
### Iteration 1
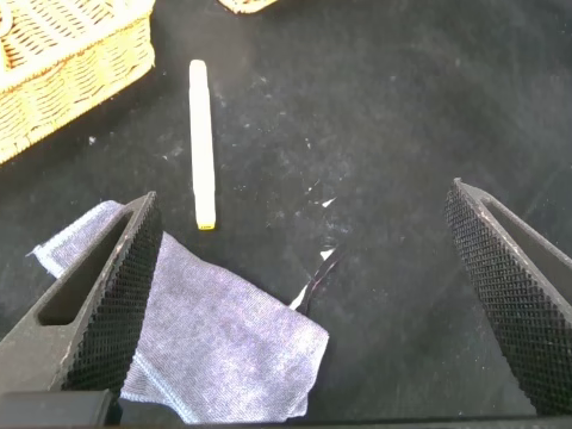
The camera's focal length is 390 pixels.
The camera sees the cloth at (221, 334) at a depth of 24.3 centimeters.
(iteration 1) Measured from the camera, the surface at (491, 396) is 30.4 centimeters away.

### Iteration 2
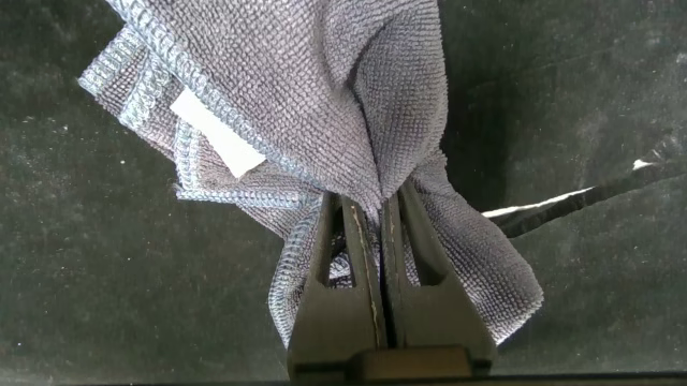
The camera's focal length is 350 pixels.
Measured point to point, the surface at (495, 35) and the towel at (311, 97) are 6.9 centimeters apart.
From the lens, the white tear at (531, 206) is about 14.6 centimeters away.

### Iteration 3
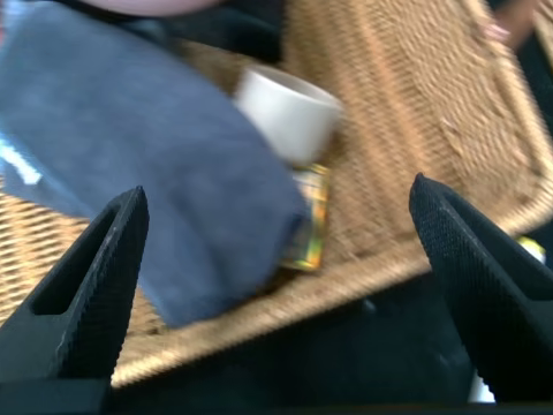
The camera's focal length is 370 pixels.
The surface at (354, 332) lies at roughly 23.9 centimeters from the camera.
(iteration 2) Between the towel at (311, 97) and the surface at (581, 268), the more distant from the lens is the surface at (581, 268).
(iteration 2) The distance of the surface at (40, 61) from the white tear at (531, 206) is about 18.3 centimeters.
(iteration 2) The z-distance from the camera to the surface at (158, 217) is 13.2 centimeters.
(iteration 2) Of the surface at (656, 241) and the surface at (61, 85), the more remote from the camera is the surface at (656, 241).
